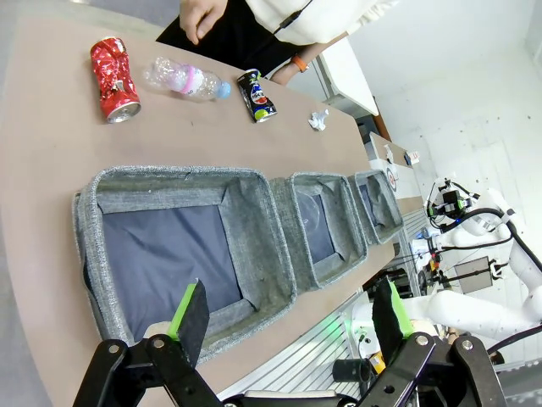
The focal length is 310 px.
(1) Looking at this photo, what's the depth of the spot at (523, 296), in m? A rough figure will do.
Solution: 2.72
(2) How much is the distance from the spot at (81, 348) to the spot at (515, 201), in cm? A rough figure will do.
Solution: 397
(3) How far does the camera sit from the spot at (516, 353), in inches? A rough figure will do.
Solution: 106
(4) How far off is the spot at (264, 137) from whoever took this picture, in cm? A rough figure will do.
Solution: 67
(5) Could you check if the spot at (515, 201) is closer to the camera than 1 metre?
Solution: No.
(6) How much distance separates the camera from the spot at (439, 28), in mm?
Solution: 2431
